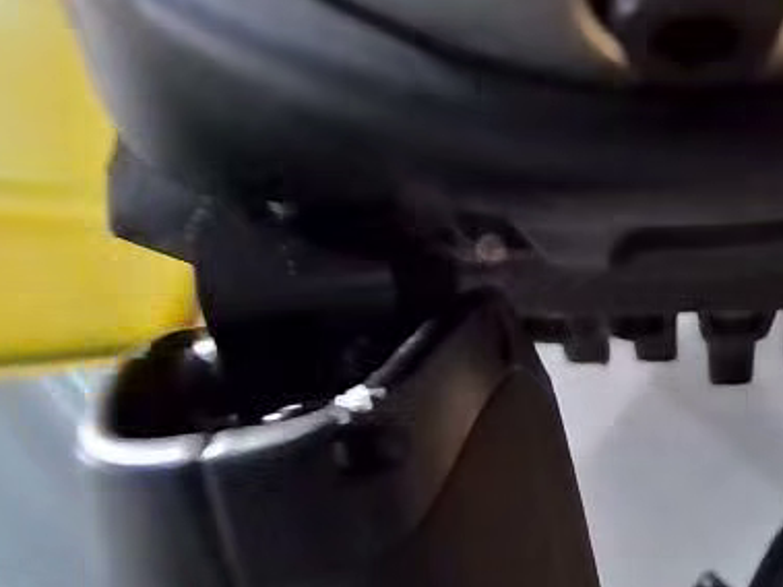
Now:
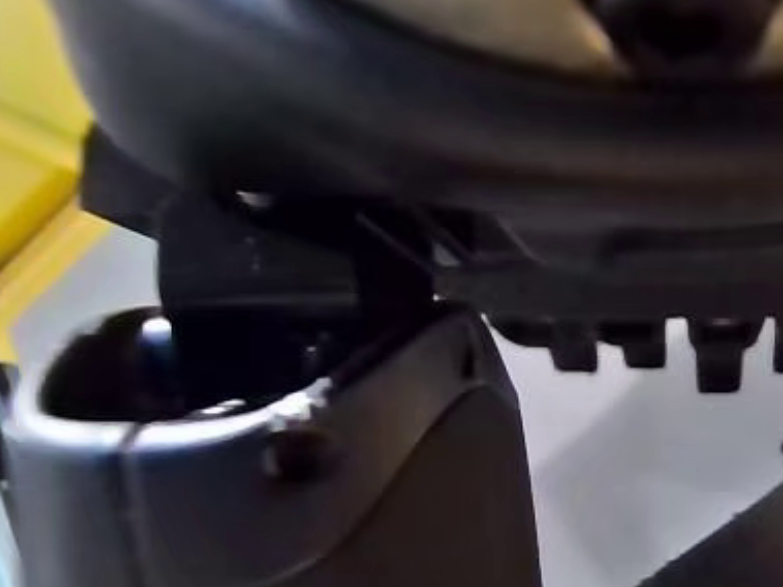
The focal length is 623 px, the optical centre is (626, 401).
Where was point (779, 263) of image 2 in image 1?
on the gripper
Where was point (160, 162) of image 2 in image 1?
on the gripper
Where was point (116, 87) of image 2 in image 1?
on the gripper
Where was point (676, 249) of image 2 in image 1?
on the gripper
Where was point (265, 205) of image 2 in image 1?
on the gripper
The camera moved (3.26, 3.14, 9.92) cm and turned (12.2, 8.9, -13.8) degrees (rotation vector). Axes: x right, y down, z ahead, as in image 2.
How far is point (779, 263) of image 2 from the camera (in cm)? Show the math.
Same point in image 1: it moves with the camera, so can't triangulate
Depth ~ 7.0 cm
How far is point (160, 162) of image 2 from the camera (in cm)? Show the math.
Same point in image 1: it moves with the camera, so can't triangulate
Depth ~ 6.0 cm
